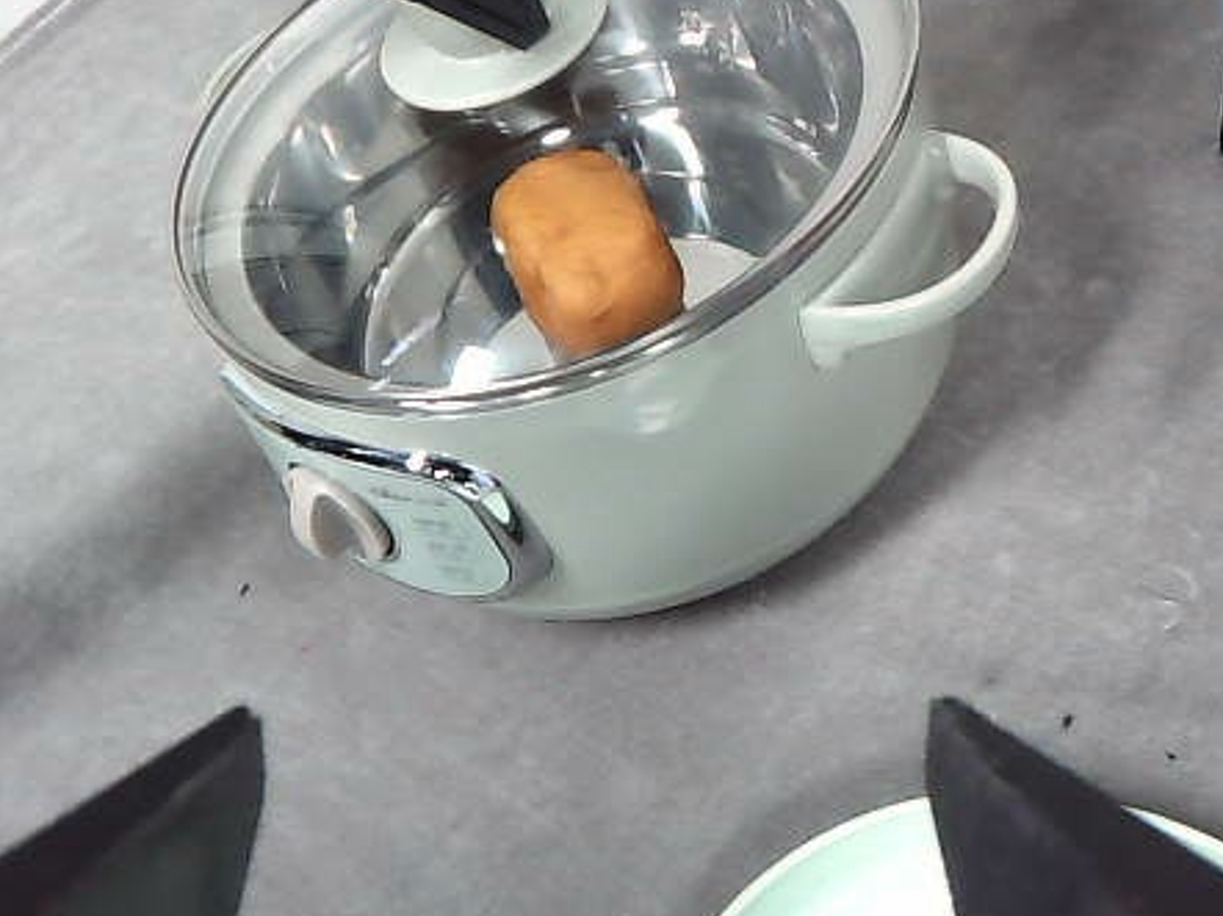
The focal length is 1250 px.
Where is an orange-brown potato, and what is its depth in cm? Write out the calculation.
Position in the image: (596, 269)
Edge pixels: (514, 284), (651, 216)
Apparent size = sqrt((651 - 514)^2 + (284 - 216)^2) = 153 px
Real size ≈ 5.1 cm
Distance = focal length * real size / apparent size = 1250 * 5.1 / 153 = 41.7 cm
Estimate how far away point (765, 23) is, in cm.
43.1
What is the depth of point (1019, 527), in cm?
40.5
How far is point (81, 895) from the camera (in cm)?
8.8
